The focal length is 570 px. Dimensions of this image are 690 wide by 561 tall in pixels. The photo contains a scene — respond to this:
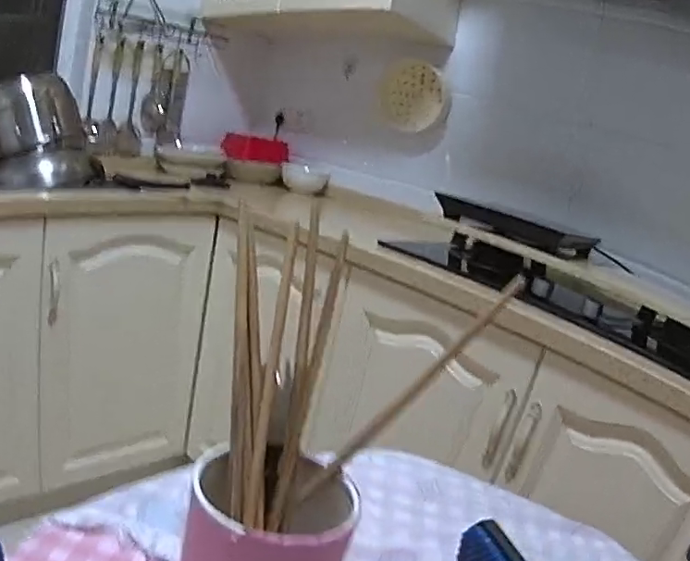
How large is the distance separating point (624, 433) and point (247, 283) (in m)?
0.706

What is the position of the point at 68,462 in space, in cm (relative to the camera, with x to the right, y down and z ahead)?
(-64.9, 42.4, 118.6)

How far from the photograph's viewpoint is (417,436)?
39.72 inches

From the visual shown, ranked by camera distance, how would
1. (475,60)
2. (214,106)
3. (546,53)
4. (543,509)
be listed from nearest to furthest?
(543,509) < (546,53) < (475,60) < (214,106)

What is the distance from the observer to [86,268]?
43.11 inches

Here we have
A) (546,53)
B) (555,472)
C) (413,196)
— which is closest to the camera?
(555,472)

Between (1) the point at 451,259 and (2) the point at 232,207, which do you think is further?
(2) the point at 232,207

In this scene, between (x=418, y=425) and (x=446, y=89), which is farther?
(x=446, y=89)

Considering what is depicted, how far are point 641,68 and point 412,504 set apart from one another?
49.84 inches

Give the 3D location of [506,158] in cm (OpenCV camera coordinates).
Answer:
(43.9, -33.2, 147.2)

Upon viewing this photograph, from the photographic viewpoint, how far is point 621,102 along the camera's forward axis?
1.262 metres

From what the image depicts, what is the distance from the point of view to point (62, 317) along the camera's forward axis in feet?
3.532

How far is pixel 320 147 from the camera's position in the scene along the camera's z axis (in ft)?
6.140

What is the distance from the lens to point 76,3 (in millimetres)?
1450

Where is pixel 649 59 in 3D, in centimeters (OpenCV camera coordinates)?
(77.5, -56.5, 119.9)

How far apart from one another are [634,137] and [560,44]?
303 millimetres

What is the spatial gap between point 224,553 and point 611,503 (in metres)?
0.763

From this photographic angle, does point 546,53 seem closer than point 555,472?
No

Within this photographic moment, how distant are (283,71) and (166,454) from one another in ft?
4.437

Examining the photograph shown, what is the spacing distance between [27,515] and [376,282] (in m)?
0.976

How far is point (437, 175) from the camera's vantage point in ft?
5.263

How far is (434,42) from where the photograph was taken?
1.529m

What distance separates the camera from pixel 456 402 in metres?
0.958
